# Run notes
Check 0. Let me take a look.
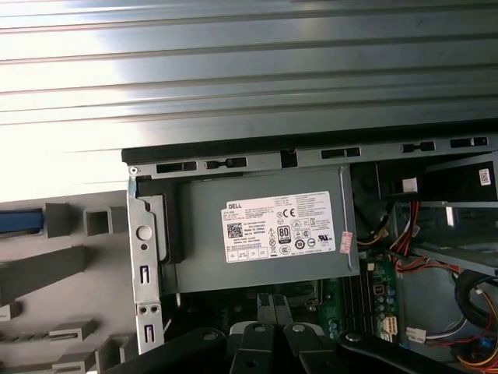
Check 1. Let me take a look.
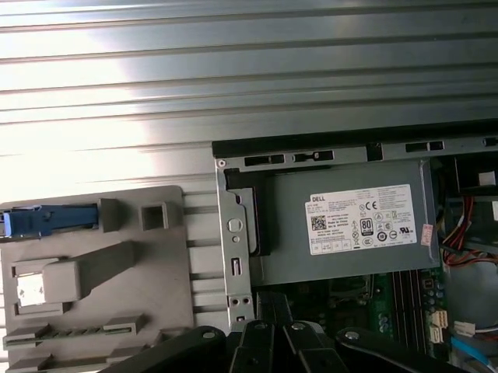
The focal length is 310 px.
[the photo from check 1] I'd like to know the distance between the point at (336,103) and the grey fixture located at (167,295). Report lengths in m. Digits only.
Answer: 0.309
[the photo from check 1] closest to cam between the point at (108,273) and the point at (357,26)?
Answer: point at (108,273)
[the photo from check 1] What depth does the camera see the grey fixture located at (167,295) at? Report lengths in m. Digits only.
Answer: 0.364
